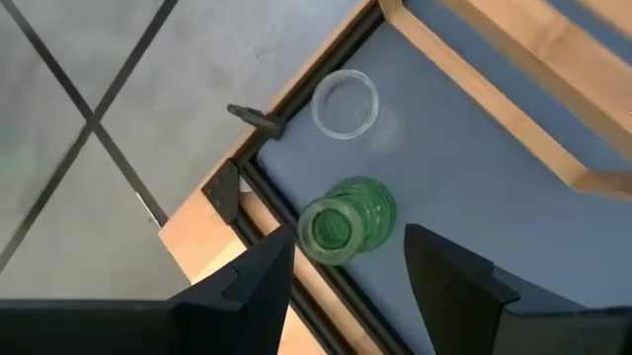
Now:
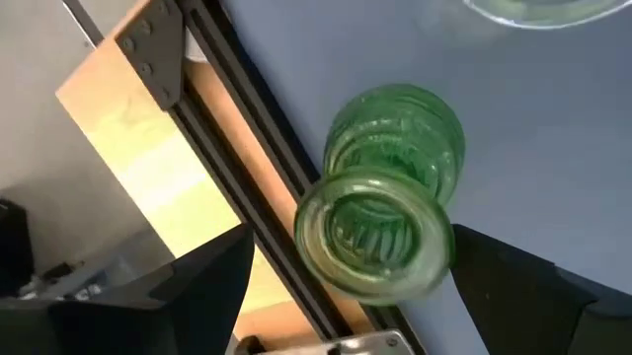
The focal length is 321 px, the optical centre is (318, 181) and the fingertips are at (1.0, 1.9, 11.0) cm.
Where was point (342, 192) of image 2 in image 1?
[316, 212]
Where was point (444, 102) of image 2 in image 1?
[382, 183]
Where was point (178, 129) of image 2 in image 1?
[235, 235]
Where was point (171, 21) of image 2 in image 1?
[231, 174]
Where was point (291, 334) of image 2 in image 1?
out of view
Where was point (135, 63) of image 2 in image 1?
[212, 201]
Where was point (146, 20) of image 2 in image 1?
[218, 176]
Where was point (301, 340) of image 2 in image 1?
out of view
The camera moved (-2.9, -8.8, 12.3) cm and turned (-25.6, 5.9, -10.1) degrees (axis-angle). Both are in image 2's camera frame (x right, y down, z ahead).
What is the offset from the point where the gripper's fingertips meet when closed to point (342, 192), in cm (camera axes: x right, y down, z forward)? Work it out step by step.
In image 1: (316, 212)
Lens distortion: small
Corrected for the turn = (316, 212) rotated by (25.6, -5.9, 10.1) degrees = (289, 60)
Shift in y = 60 - 192 = -132 px
Pixels from centre = 60 - 181 = -121 px
Depth = (focal length × move down - pixels from centre × move ahead) / shift = (321 × (-8.8) - (-121) × 12.3) / (-132) = (-2824.8 - (-1488.3)) / (-132) = -1336.5 / (-132) = 10.1 cm
Right of the camera = (x - centre x) × depth / focal length = (342 - 318) × 10.1 / 321 = 0.8 cm
Down from the camera = (y - centre y) × depth / focal length = (192 - 181) × 10.1 / 321 = 0.3 cm
Offset = (right, down, depth) - fingertips = (0.8, 0.3, 10.1) - (1.0, 1.9, 11.0) = (-0.2, -1.6, -0.9) cm
Between the fingers? maybe
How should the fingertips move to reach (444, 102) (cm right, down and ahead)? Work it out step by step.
In image 1: (382, 183)
Lens distortion: small
Corrected for the turn = (382, 183) rotated by (25.6, -5.9, 10.1) degrees = (364, 41)
Shift in x = 364 - 444 = -80 px
Pixels from centre = 364 - 318 = 46 px
Depth = (focal length × move right - pixels from centre × move ahead) / shift = (321 × (-2.9) - 46 × 12.3) / (-80) = (-930.9 - 565.8) / (-80) = -1496.7 / (-80) = 18.7 cm
Right of the camera = (x - centre x) × depth / focal length = (444 - 318) × 18.7 / 321 = 7.3 cm
Down from the camera = (y - centre y) × depth / focal length = (102 - 181) × 18.7 / 321 = -4.6 cm
Offset = (right, down, depth) - fingertips = (7.3, -4.6, 18.7) - (1.0, 1.9, 11.0) = (6.3, -6.5, 7.7) cm
Between the fingers? no
